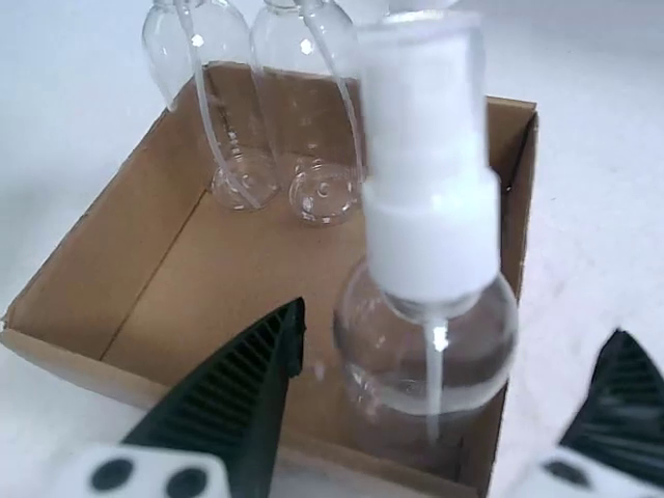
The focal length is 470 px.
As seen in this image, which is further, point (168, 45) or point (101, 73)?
point (101, 73)

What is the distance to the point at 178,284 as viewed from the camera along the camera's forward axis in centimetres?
22.2

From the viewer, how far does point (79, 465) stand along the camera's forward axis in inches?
2.85

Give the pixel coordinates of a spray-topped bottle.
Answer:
(425, 218)

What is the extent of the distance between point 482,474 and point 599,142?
20.0cm

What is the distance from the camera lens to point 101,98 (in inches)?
12.60

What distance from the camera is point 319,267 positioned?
8.70 inches

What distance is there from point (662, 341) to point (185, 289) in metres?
0.205

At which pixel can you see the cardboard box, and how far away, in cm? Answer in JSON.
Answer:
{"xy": [146, 260], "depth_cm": 21.7}

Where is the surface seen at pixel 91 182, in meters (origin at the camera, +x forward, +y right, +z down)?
(0.276, -0.137, -0.036)

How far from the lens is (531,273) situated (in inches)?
8.39

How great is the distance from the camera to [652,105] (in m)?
0.263

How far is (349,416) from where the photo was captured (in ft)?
0.597

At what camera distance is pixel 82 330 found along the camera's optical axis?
18.9 centimetres

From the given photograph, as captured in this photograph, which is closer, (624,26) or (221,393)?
(221,393)

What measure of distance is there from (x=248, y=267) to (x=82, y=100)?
193 mm

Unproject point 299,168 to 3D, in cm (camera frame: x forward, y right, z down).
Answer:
(22.4, -1.3, -3.6)

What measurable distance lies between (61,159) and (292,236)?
0.537 ft

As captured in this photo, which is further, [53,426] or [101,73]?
[101,73]
